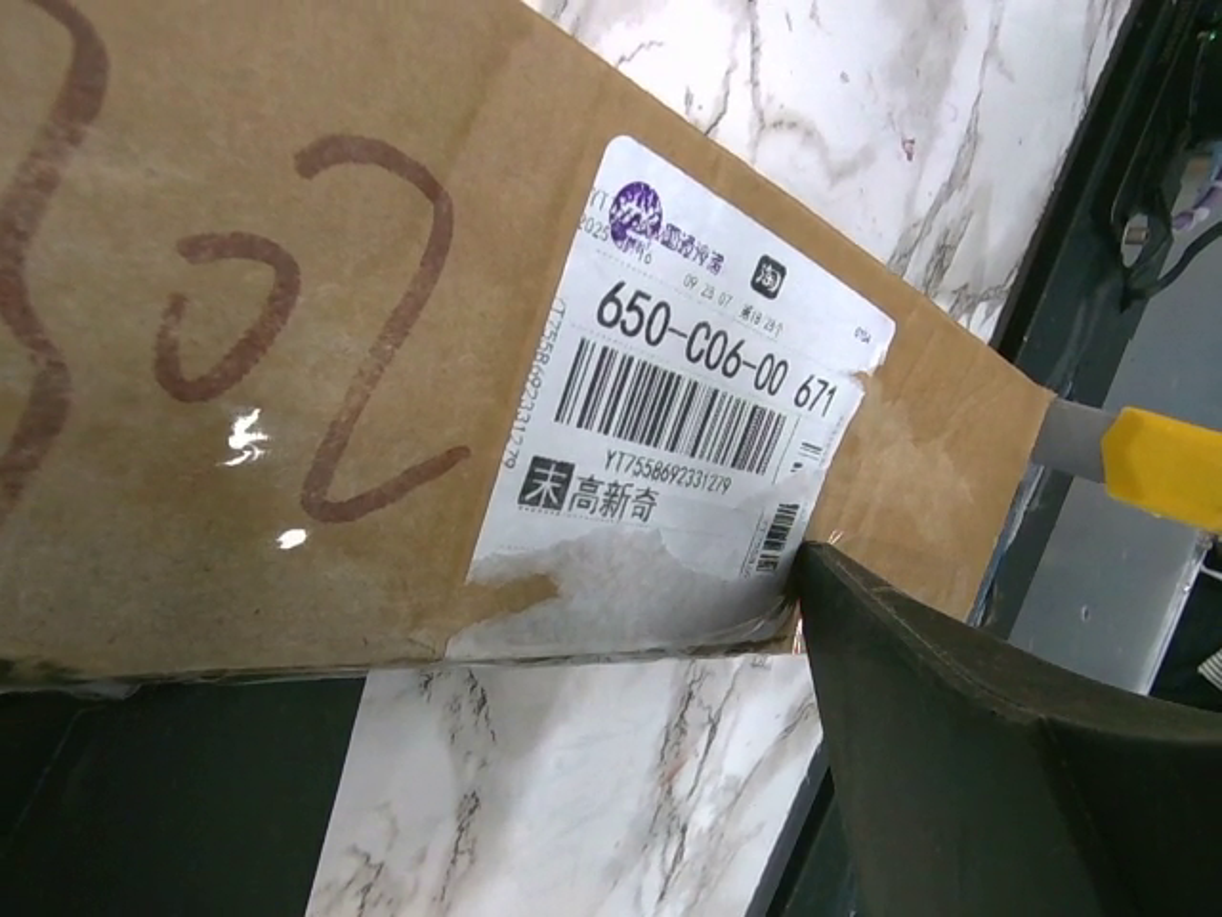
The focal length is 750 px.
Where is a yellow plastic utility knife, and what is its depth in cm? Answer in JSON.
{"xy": [1156, 463], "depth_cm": 17.7}
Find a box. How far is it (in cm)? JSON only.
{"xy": [333, 249], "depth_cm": 6.7}
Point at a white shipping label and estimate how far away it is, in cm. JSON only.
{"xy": [694, 392], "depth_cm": 10.4}
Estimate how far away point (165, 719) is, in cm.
7.9
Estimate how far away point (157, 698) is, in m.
0.078
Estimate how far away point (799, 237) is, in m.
0.109
